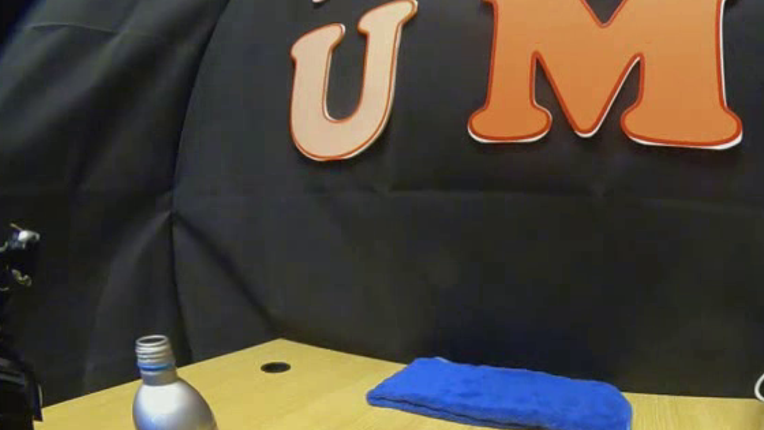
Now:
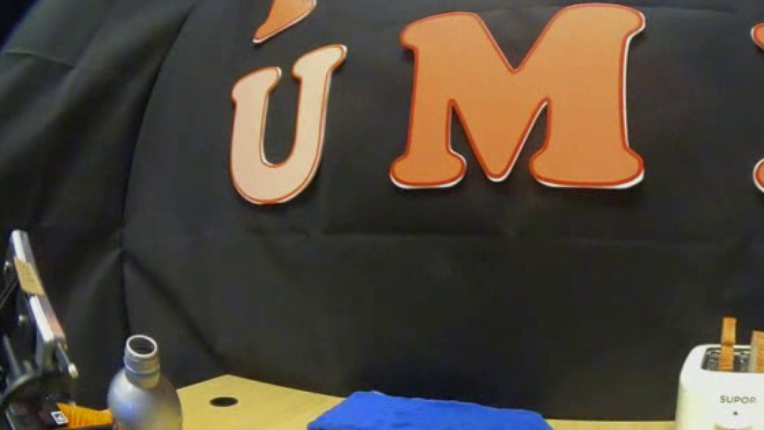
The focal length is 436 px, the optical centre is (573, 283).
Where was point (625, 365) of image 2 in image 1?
[709, 337]
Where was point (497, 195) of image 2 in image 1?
[583, 152]
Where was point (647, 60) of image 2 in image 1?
[742, 22]
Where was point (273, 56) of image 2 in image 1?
[335, 14]
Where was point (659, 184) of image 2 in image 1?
[755, 149]
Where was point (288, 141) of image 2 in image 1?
[354, 96]
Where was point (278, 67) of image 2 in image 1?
[342, 24]
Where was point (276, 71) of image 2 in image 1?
[339, 28]
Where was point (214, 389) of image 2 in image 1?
[266, 354]
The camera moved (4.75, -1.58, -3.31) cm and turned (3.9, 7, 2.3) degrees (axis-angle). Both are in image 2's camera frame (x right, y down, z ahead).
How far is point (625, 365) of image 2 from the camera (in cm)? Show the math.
Match in image 1: (709, 337)
Lens distortion: too large to triangulate
Estimated depth: about 61.9 cm
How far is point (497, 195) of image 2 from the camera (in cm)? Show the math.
Match in image 1: (583, 152)
Lens distortion: too large to triangulate
Estimated depth: about 59.2 cm
